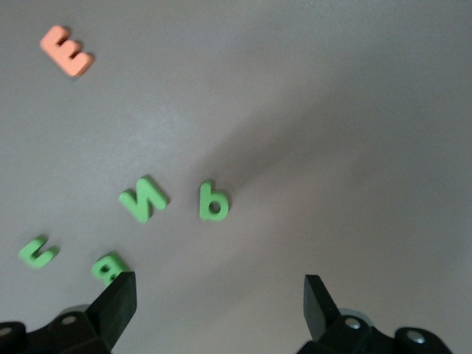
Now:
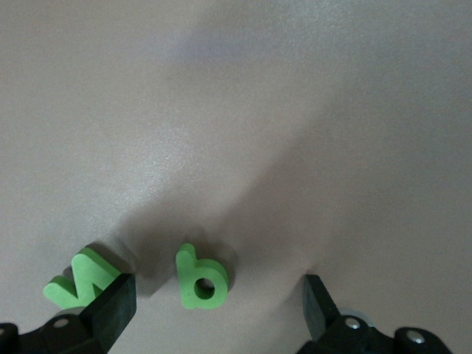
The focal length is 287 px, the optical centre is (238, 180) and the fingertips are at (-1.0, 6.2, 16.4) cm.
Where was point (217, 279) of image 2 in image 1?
[223, 202]
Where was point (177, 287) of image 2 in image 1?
[197, 206]
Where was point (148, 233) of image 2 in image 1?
[183, 172]
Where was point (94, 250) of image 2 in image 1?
[148, 178]
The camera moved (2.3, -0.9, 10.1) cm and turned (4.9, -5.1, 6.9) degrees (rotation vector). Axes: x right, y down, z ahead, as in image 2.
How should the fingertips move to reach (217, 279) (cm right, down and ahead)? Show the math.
Match in image 1: (223, 202)
Lens distortion: small
Corrected for the turn = (223, 202) rotated by (-4.9, 5.1, -6.9) degrees = (253, 227)
Disparity in y = 227 - 279 = -52 px
Pixels from centre = 227 - 180 = 47 px
Depth = (focal length * move down - pixels from centre * move ahead) / disparity = (287 * (-0.9) - 47 * 10.1) / (-52) = (-258.3 - 474.7) / (-52) = -733 / (-52) = 14.1 cm
Right of the camera = (x - centre x) * depth / focal length = (217 - 238) * 14.1 / 287 = -1.0 cm
Down from the camera = (y - centre y) * depth / focal length = (279 - 180) * 14.1 / 287 = 4.9 cm
From the fingertips = (right, down, depth) - fingertips = (-1.0, 4.9, 14.1) - (-1.0, 6.2, 16.4) = (0.0, -1.3, -2.3) cm
Is that point where the fingertips would close? maybe
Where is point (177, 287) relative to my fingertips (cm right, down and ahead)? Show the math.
Match in image 1: (197, 206)
Lens distortion: small
Corrected for the turn = (197, 206) rotated by (-4.9, 5.1, -6.9) degrees = (227, 234)
Disparity in y = 234 - 287 = -53 px
Pixels from centre = 234 - 180 = 54 px
Depth = (focal length * move down - pixels from centre * move ahead) / disparity = (287 * (-0.9) - 54 * 10.1) / (-53) = (-258.3 - 545.4) / (-53) = -803.7 / (-53) = 15.2 cm
Right of the camera = (x - centre x) * depth / focal length = (177 - 238) * 15.2 / 287 = -3.2 cm
Down from the camera = (y - centre y) * depth / focal length = (287 - 180) * 15.2 / 287 = 5.7 cm
From the fingertips = (right, down, depth) - fingertips = (-3.2, 5.7, 15.2) - (-1.0, 6.2, 16.4) = (-2.2, -0.5, -1.2) cm
Is that point where the fingertips would close? maybe
